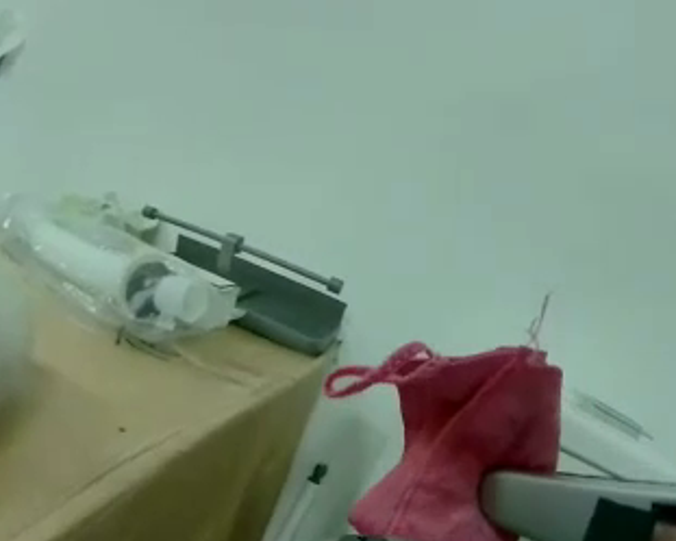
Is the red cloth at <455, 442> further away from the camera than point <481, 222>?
no

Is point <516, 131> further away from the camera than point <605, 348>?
yes

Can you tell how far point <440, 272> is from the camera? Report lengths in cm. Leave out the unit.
42.4

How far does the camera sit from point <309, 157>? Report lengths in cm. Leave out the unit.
48.0

